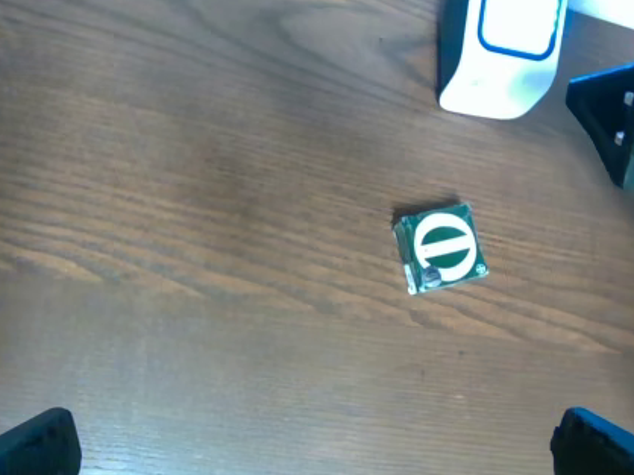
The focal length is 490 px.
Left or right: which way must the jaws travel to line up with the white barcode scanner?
Hmm, right.
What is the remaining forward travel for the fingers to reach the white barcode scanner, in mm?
Approximately 374 mm.
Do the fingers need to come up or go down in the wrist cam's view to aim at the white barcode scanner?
It has to go up to point at the white barcode scanner.
